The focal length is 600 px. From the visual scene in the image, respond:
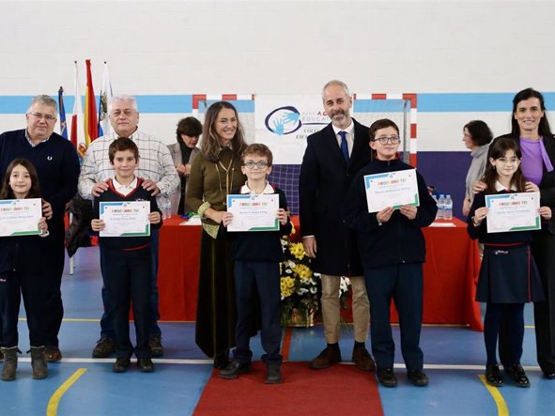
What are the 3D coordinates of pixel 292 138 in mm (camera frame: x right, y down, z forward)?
(219, -1013, 8719)

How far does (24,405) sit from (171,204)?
3.45 metres

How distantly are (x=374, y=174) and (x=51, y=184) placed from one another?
228 centimetres

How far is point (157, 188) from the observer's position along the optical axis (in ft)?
13.7

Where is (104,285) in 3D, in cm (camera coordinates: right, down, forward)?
(-125, 56, 433)

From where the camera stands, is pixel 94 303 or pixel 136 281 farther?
pixel 94 303

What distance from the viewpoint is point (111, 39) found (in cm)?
1121

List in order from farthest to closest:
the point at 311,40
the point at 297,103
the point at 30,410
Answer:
the point at 311,40 → the point at 297,103 → the point at 30,410

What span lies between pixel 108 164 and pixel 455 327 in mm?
3226

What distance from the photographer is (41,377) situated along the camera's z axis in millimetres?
3960

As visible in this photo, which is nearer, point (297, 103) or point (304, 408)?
point (304, 408)

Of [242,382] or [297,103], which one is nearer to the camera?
[242,382]

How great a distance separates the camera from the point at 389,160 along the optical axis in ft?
12.3

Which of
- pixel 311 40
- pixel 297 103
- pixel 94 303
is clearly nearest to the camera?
pixel 94 303

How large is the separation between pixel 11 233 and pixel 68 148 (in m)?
0.79

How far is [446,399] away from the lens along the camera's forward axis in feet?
11.8

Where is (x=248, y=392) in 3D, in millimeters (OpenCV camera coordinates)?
(-179, 1140, 3686)

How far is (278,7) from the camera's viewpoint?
10961 mm

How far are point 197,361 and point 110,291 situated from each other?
846 millimetres

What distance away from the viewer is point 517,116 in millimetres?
3833

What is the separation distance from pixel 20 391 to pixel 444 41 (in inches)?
373

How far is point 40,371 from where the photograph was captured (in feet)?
13.1

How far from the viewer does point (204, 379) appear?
13.0 feet
